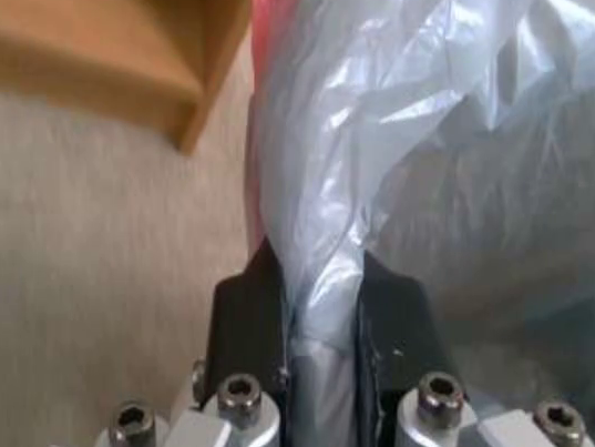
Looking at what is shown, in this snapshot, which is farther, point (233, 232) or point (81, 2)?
point (233, 232)

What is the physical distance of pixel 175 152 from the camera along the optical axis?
1.619ft

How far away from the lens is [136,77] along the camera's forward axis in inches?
16.63

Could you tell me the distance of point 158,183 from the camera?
473 mm

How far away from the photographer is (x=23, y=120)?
0.429 metres

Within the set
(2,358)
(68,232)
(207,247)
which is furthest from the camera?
(207,247)

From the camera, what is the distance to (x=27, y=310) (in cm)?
37.9

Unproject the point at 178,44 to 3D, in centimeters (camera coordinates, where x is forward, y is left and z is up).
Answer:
(45.0, 9.9, 11.1)

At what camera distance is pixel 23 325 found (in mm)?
373

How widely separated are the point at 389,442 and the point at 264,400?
0.92 inches

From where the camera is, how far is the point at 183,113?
0.471 meters

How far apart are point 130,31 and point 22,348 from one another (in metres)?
0.201

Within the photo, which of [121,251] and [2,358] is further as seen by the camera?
[121,251]

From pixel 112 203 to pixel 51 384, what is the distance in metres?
0.125

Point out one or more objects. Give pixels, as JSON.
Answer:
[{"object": "garbage bag", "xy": [438, 138]}]

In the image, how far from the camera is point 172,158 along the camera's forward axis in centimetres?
49.0

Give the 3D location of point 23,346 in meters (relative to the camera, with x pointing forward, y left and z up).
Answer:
(0.368, 0.194, -0.065)

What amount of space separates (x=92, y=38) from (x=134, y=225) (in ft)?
0.379
